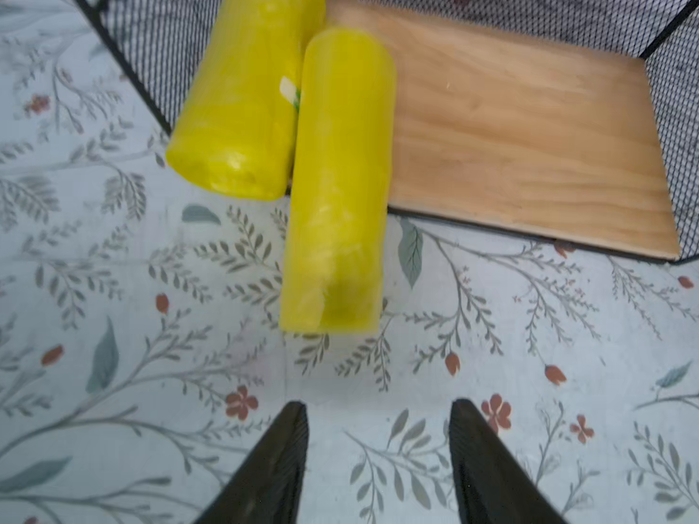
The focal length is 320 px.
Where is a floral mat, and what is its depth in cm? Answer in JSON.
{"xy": [594, 349], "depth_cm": 17.4}
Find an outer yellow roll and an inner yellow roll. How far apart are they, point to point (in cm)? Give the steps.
Outer yellow roll: pixel (340, 175), depth ≈ 13.8 cm
Inner yellow roll: pixel (248, 92), depth ≈ 14.5 cm
Difference across the image ≈ 5.6 cm
Depth difference = 14.5 − 13.8 = 0.7 cm
Total distance = √(difference across the image² + depth difference²) = √(5.6² + 0.7²) = 5.6 cm
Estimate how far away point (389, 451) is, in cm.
14.9
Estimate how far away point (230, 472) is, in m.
0.140
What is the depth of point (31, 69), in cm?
20.2
